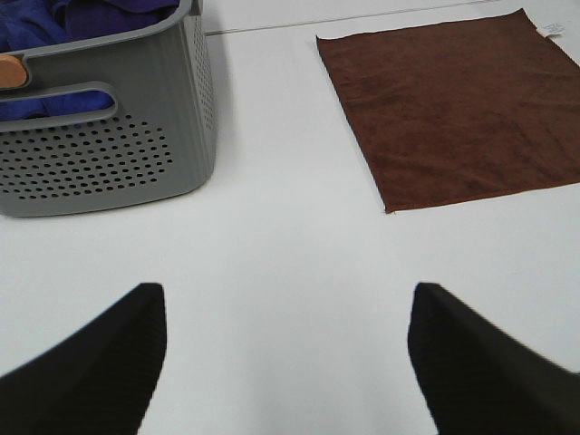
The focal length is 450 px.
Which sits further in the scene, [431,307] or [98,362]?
[431,307]

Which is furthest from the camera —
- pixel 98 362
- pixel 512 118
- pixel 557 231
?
pixel 512 118

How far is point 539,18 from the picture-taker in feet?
2.260

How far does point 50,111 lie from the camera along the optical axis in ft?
1.227

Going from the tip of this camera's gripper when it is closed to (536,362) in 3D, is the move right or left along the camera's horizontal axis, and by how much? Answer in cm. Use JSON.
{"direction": "right", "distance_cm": 4.4}

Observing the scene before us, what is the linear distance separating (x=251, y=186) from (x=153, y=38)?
193 millimetres

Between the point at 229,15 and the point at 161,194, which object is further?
the point at 229,15

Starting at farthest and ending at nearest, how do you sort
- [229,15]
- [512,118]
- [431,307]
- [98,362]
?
[229,15] > [512,118] > [431,307] > [98,362]

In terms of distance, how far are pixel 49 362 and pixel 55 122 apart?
0.338 metres

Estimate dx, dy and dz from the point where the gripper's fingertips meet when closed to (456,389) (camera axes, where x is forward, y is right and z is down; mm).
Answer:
(-26, 35, 8)

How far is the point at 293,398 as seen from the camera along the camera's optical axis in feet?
1.131

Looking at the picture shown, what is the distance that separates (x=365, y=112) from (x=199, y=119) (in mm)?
226

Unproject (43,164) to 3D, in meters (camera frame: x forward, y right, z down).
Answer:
(0.403, -0.219, -0.030)

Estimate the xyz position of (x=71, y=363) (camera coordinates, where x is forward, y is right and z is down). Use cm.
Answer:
(7.8, -3.8, 2.9)

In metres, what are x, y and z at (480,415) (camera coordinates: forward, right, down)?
(0.084, 0.036, 0.040)

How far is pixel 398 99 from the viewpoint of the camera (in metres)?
0.574

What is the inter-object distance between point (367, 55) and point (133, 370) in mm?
609

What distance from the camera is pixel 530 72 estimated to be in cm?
60.3

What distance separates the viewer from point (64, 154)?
0.399 metres

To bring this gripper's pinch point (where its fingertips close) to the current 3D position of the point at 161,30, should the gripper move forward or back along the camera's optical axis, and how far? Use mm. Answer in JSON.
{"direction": "forward", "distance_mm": 213}

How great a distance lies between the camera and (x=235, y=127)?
1.802 ft

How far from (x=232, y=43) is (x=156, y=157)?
0.312 metres

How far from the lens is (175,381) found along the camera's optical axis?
35.6 cm

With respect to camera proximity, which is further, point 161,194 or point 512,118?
point 512,118

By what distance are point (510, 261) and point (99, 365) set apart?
415mm

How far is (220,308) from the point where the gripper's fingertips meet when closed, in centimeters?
28.8

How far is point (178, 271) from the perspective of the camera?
1.377ft
